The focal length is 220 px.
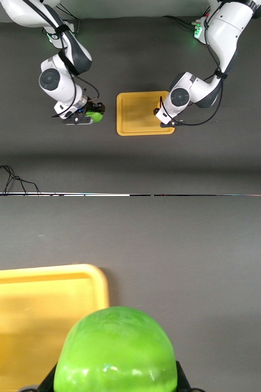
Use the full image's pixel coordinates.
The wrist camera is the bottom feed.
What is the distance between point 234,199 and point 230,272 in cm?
11.0

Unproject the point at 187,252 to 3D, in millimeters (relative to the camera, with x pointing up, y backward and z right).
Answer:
(66, -349, 90)

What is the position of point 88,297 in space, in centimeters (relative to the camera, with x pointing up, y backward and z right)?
(-0.5, -38.2, -7.5)

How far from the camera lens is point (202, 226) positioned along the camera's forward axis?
1.121 feet

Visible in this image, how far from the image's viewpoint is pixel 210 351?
0.359 meters

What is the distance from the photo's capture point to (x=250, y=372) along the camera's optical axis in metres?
0.352

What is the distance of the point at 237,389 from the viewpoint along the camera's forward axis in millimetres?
358

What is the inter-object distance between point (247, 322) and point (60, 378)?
12.56 inches

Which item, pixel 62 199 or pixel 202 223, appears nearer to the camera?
pixel 202 223

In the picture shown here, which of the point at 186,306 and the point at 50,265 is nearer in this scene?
the point at 186,306

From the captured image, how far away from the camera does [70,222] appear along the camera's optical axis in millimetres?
376

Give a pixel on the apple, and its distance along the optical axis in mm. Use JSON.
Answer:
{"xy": [115, 368], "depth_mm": 112}

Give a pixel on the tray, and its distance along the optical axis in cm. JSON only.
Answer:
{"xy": [25, 306], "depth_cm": 40.5}

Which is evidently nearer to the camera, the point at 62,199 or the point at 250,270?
the point at 250,270

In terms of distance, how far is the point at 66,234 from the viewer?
37.9 cm

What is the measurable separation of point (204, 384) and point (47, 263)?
0.344 metres

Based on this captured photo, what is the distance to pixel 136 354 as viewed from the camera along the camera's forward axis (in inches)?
4.61

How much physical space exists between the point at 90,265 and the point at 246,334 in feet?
0.899

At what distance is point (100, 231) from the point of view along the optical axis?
1.210 ft
